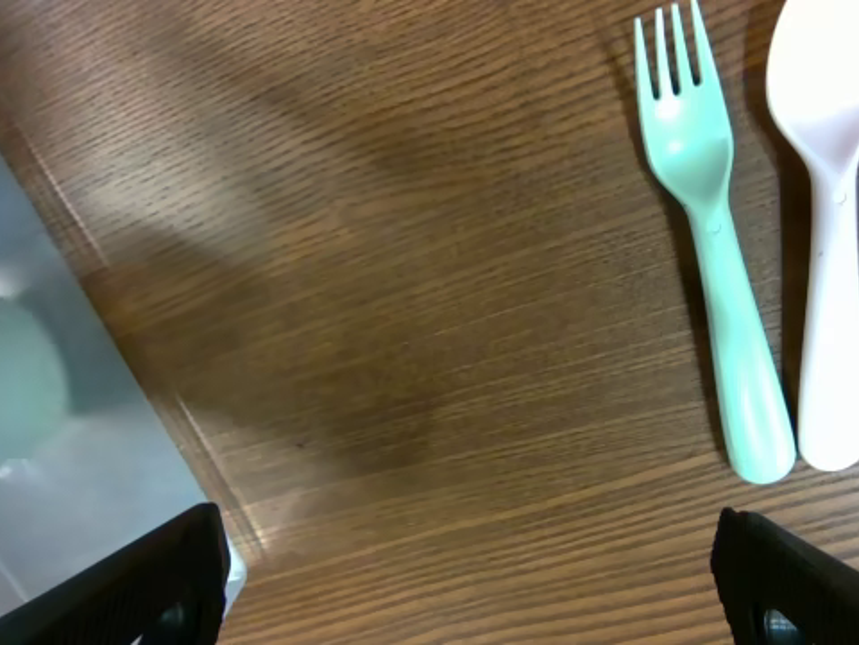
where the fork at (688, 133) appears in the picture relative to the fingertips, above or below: above
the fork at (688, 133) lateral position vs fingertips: right by 0.060 metres
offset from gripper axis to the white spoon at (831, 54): right by 0.097 metres, then up by 0.072 metres
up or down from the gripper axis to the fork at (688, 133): up
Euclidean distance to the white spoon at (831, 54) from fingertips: 0.161 metres
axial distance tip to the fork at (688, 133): 0.110 metres
